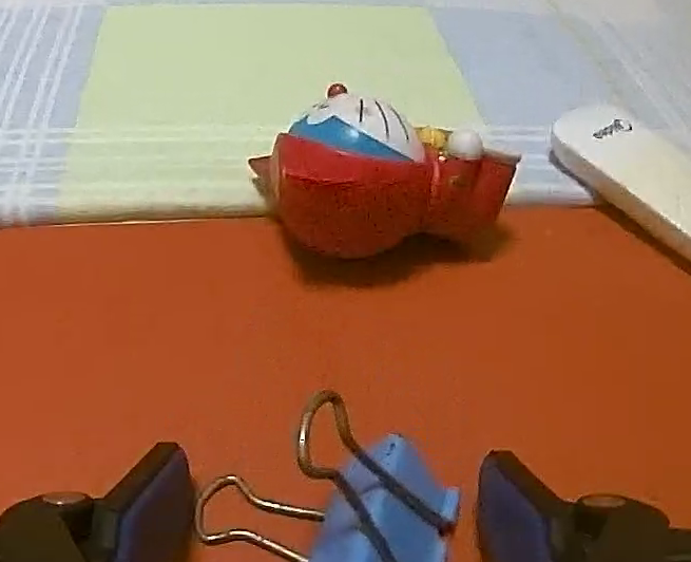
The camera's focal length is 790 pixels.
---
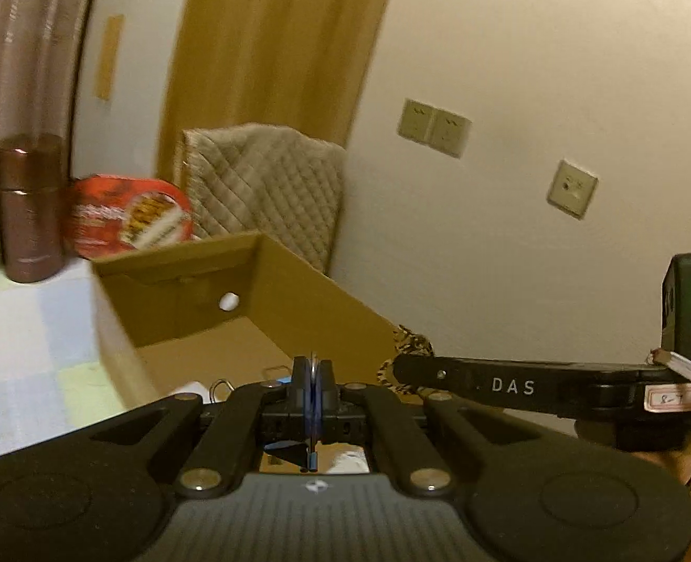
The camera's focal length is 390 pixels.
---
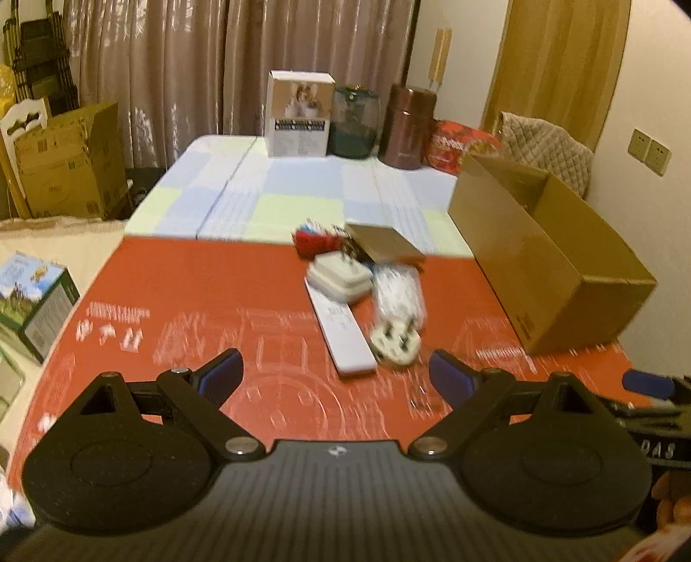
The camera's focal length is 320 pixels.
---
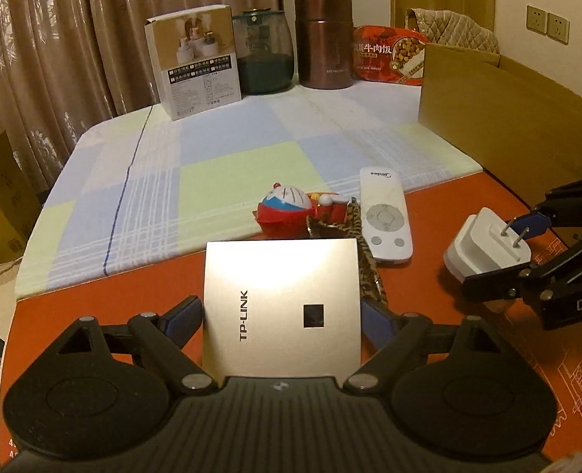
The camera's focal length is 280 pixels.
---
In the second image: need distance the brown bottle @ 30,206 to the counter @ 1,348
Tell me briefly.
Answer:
About 0.190 m, straight-line.
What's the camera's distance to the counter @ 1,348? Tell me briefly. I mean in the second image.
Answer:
Roughly 0.312 m from the viewpoint.
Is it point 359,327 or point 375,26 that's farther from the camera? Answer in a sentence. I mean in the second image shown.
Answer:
My answer is point 375,26.
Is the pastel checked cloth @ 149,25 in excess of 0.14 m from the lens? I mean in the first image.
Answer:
Yes
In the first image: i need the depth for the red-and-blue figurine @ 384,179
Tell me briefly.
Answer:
Maybe 0.202 m.
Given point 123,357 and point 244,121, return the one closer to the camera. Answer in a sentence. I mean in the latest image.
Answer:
It's point 123,357.
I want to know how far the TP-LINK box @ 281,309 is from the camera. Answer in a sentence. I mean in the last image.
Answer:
That's 0.138 m.
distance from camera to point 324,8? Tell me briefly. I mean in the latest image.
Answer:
Around 0.383 m.
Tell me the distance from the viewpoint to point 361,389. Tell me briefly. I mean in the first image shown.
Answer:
0.194 m from the camera.
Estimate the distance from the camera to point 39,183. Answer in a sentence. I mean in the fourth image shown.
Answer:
Its depth is about 1.109 m.
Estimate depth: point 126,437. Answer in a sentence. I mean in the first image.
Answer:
I'd say 0.175 m.
